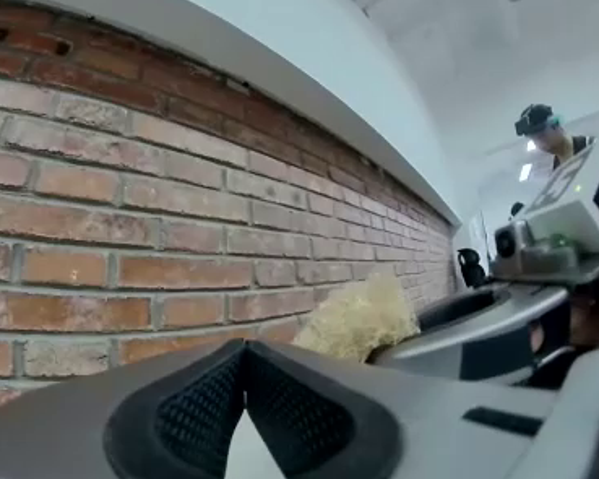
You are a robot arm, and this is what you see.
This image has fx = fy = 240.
depth of the spot at column 140, row 233: 30.6 centimeters
range the spot at column 51, row 304 to the spot at column 140, row 233: 15.7 centimeters
greater camera distance (the spot at column 51, row 304, the spot at column 247, row 94): the spot at column 247, row 94
closer: the spot at column 151, row 353 or the spot at column 38, row 297: the spot at column 38, row 297
sensor-to-spot at column 390, row 257 distance: 101.7 centimeters
direct distance the spot at column 281, row 375–the spot at column 390, row 257: 100.4 centimeters
depth at the spot at column 281, row 375: 8.8 centimeters
